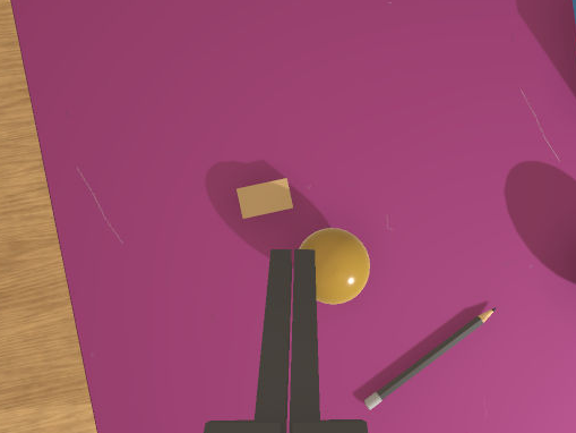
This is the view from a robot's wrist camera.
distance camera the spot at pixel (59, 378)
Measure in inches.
47.9 inches
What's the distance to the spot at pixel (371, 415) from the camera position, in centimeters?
32.6 centimeters
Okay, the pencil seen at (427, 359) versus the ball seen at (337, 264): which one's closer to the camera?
The ball
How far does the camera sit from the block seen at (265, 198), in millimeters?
302 millimeters
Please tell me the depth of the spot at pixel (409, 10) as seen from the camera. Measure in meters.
0.302 meters
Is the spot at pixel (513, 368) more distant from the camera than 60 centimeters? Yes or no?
No
